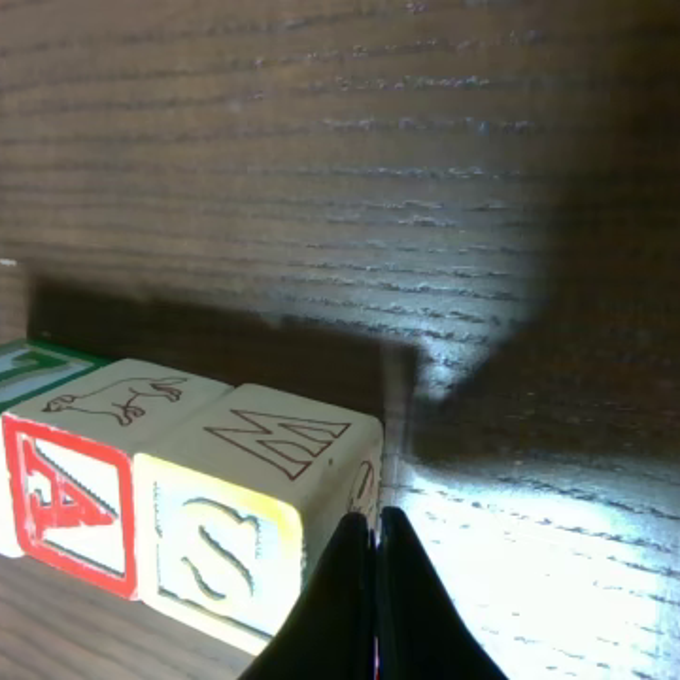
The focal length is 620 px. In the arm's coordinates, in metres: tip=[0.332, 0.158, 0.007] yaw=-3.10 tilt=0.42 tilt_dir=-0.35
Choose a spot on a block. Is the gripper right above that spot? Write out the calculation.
Block: at (252, 478)
Going straight down, the gripper lands at: (402, 502)
Gap right in the image ~ -0.011 m
Gap up in the image ~ 0.017 m
Image right, in the arm's axes = (cos(yaw), sin(yaw)) = (cos(-3.10), sin(-3.10)) = (-0.999, -0.042)
Image up, in the arm's axes = (-sin(yaw), cos(yaw)) = (0.042, -0.999)
Move = gap right * image right + gap up * image up = -0.011 * (-0.999, -0.042) + 0.017 * (0.042, -0.999) = (0.012, -0.017) m
New position = tip + move = (0.332, 0.158) + (0.012, -0.017) = (0.344, 0.141) m
Distance to move = sqrt(0.012**2 + (-0.017)**2) = 0.021 m
Lined up (within 0.02 m)? 0.021 >= 0.02, so no
